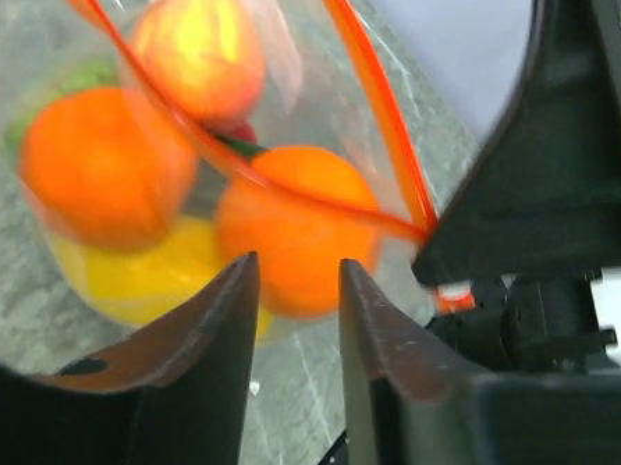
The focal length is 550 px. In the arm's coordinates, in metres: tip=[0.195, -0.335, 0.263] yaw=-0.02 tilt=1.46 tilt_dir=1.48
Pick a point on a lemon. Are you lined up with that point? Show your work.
Lemon: at (137, 287)
Spot straight below the gripper: (84, 410)
Offset right in the image ≈ -0.019 m, after correcting for the viewing angle (in raw pixels, the point is right of the landing spot)
Offset up in the image ≈ 0.026 m
Image right, in the arm's axes = (cos(yaw), sin(yaw)) = (cos(-0.02), sin(-0.02)) = (1.000, -0.020)
Image up, in the arm's axes = (-sin(yaw), cos(yaw)) = (0.020, 1.000)
Move = offset right * image right + offset up * image up = -0.019 * (1.000, -0.020) + 0.026 * (0.020, 1.000) = (-0.018, 0.026) m
Target = tip + move = (0.195, -0.335) + (-0.018, 0.026) = (0.177, -0.309) m
Length of the move = sqrt((-0.018)^2 + 0.026^2) = 0.032 m
Lined up (within 0.02 m)? 0.032 >= 0.02, so no
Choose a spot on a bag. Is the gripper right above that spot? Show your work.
Bag: at (242, 131)
Spot straight below the gripper: (84, 410)
Offset right in the image ≈ 0.005 m
Offset up in the image ≈ 0.092 m
Image right, in the arm's axes = (cos(yaw), sin(yaw)) = (cos(-0.02), sin(-0.02)) = (1.000, -0.020)
Image up, in the arm's axes = (-sin(yaw), cos(yaw)) = (0.020, 1.000)
Move = offset right * image right + offset up * image up = 0.005 * (1.000, -0.020) + 0.092 * (0.020, 1.000) = (0.007, 0.092) m
Target = tip + move = (0.195, -0.335) + (0.007, 0.092) = (0.202, -0.243) m
Length of the move = sqrt(0.007^2 + 0.092^2) = 0.092 m
Lined up (within 0.02 m)? 0.092 >= 0.02, so no
